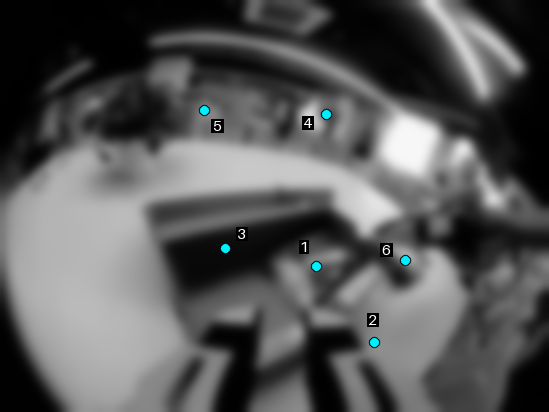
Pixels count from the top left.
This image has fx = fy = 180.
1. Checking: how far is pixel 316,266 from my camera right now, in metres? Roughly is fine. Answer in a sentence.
It's about 0.24 metres away.
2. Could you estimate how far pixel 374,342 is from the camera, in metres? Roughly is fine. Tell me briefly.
0.21 metres, roughly.
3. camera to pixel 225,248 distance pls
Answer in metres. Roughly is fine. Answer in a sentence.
I'd estimate 0.22 metres.
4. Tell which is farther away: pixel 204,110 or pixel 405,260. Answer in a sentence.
That would be pixel 204,110.
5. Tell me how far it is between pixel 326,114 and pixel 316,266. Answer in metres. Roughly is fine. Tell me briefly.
Straight line: 3.54 metres.
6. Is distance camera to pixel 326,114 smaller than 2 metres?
no
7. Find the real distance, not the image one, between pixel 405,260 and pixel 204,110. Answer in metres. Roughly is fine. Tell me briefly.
Close to 5.37 metres.
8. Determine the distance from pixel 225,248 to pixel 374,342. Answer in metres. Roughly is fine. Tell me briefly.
About 0.26 metres apart.
